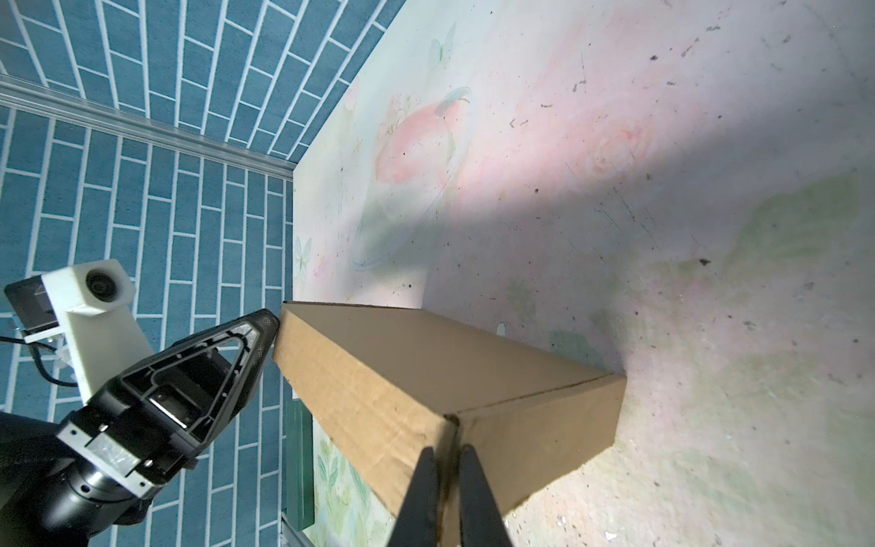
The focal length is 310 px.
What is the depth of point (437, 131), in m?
0.334
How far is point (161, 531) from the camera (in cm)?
53.8
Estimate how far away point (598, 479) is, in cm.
19.3
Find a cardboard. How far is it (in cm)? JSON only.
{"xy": [405, 380], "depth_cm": 12.0}
